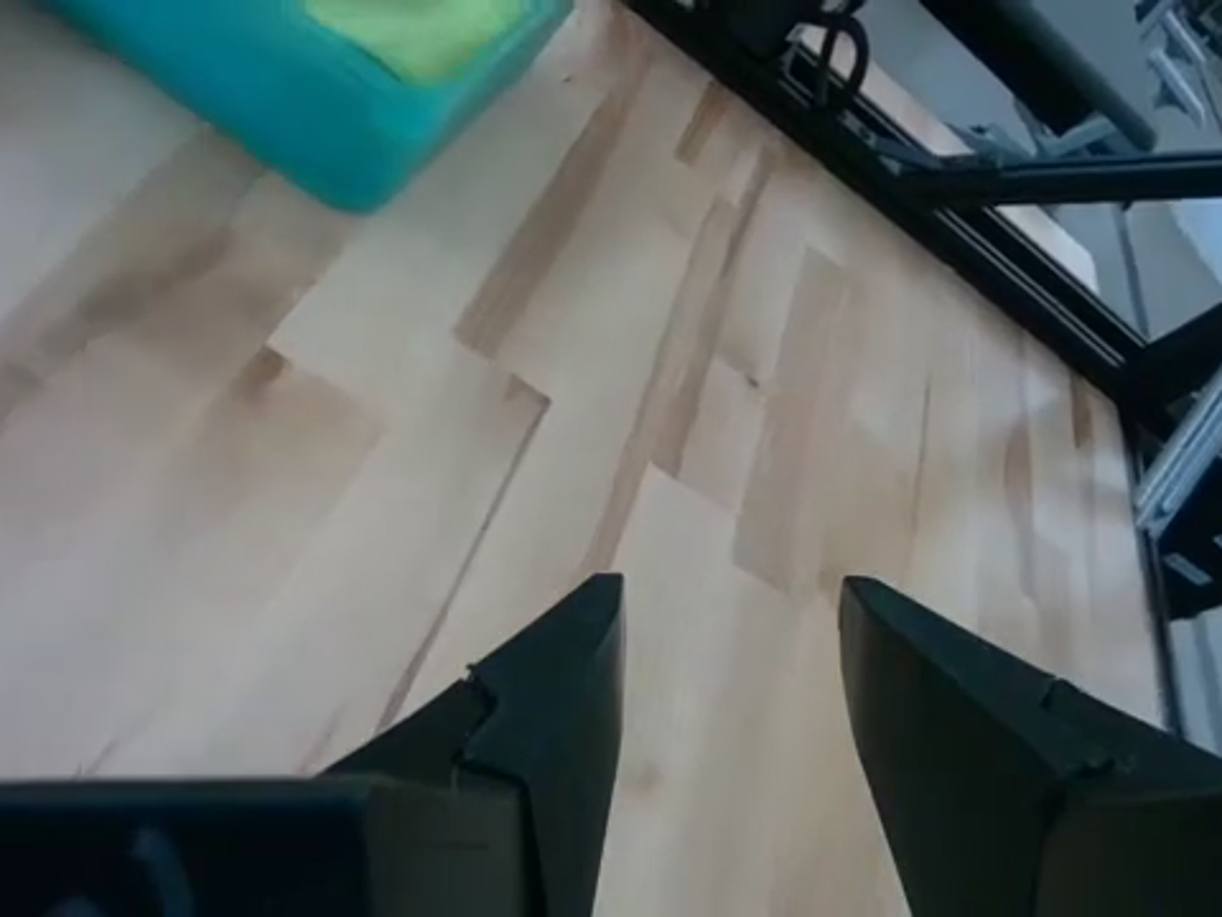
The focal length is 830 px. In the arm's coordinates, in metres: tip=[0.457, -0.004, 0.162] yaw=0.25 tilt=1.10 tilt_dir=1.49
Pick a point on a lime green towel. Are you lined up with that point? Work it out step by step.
Lime green towel: at (428, 49)
Going straight down, the gripper lands at: (381, 839)
Gap right in the picture ≈ -0.055 m (measured in the arm's xy plane; from this camera angle, the point appears right of the landing spot)
Gap up in the picture ≈ 0.215 m
Picture right, in the arm's axes = (cos(yaw), sin(yaw)) = (cos(0.25), sin(0.25)) = (0.969, 0.247)
Picture up, in the arm's axes = (-sin(yaw), cos(yaw)) = (-0.247, 0.969)
Move = gap right · picture right + gap up · picture up = -0.055 · (0.969, 0.247) + 0.215 · (-0.247, 0.969) = (-0.106, 0.195) m
Target = tip + move = (0.457, -0.004) + (-0.106, 0.195) = (0.351, 0.191) m
Length of the move = √((-0.106)² + 0.195²) = 0.222 m
Lined up (within 0.02 m)? 0.222 ≥ 0.02, so no
